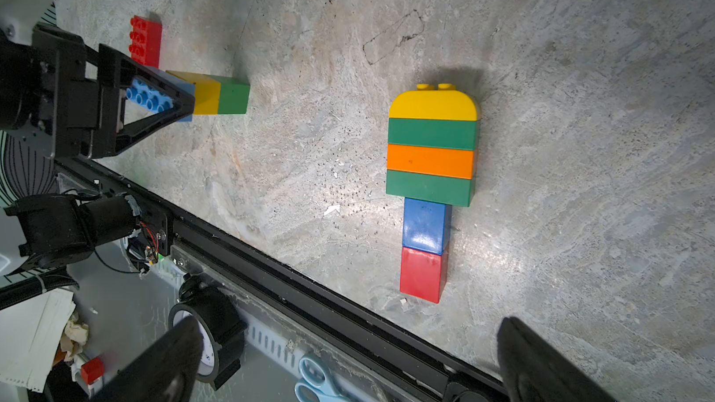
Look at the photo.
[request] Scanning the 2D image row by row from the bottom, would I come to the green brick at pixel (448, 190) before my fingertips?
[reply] no
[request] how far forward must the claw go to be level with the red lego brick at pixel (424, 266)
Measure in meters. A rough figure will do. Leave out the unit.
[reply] 0.12
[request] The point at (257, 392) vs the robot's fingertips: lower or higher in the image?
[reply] lower
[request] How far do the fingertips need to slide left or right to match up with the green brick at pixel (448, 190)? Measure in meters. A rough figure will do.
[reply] 0.07 right
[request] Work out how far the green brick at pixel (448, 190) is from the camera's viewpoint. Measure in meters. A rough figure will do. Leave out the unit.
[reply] 0.22
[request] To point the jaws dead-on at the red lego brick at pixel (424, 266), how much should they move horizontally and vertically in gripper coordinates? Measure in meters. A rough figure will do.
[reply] 0.06 right; 0.08 down
